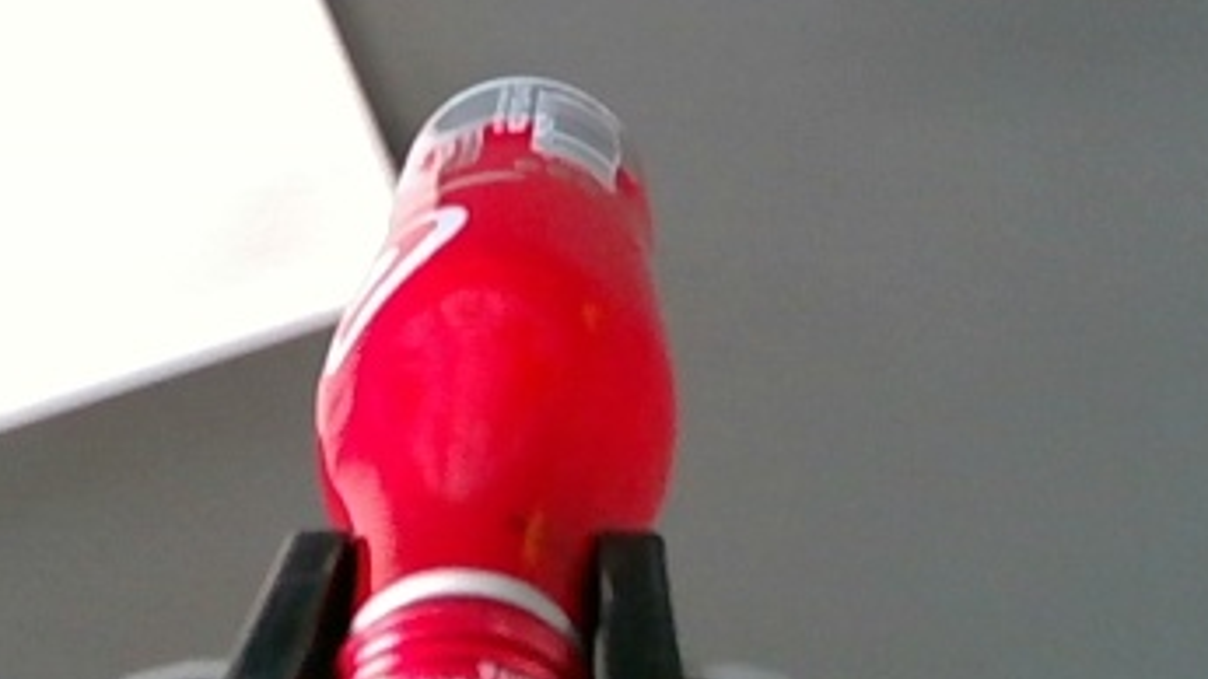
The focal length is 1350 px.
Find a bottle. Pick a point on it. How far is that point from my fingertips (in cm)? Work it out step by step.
Where the fingertips would meet: at (456, 609), depth ≈ 15.5 cm
Bottle: at (495, 372), depth ≈ 15.8 cm
Ahead = object depth − fingertip depth = 15.8 − 15.5 = 0.3 cm
Right of the fingertips ≈ 0.4 cm
Down from the fingertips ≈ -2.7 cm
Distance = √(ahead² + right² + down²) = √(0.3² + 0.4² + (-2.7)²) = 2.7 cm
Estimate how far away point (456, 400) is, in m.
0.15
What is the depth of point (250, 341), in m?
0.52
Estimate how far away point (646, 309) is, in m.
0.18
